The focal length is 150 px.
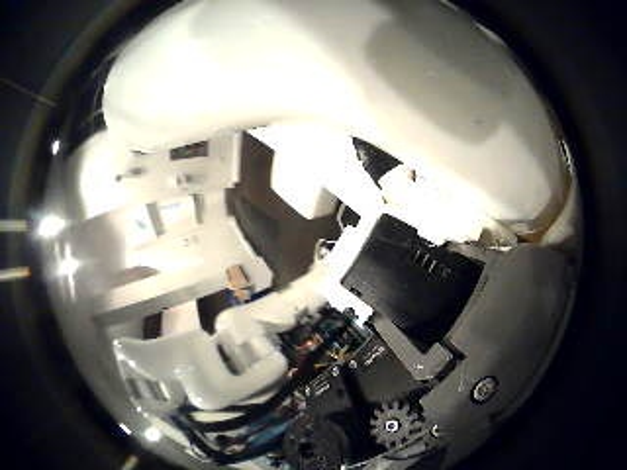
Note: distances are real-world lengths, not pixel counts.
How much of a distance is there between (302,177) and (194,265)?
2676 millimetres

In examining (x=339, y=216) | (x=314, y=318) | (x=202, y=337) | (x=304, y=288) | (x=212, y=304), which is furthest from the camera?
(x=212, y=304)

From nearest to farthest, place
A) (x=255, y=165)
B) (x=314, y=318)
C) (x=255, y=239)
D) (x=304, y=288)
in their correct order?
(x=304, y=288) < (x=314, y=318) < (x=255, y=165) < (x=255, y=239)

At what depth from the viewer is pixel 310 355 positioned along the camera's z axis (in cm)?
29.1

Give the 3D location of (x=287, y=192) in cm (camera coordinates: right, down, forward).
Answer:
(-18.9, -29.9, 112.6)

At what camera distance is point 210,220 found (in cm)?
300.8

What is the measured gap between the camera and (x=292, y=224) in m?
1.704

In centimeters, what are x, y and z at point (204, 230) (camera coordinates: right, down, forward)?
(-237.0, -3.1, 287.6)

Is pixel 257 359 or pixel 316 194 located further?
pixel 316 194

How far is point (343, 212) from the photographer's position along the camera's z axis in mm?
1145

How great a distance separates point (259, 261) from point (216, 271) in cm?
83.8

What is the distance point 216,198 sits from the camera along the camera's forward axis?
2869mm

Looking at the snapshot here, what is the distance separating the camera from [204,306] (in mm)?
3496

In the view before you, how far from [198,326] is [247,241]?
8.968 feet

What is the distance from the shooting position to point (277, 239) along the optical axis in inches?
81.45

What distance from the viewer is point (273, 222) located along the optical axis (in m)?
2.038

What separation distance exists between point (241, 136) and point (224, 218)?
190.0 centimetres

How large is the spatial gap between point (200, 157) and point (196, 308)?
382.9 centimetres

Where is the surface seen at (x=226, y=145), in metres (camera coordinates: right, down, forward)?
(-1.553, -1.565, 2.251)

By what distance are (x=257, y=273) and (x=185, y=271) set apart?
54.38 inches

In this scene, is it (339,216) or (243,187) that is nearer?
(339,216)

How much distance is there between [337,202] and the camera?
116.4 cm

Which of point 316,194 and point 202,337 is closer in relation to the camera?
point 202,337
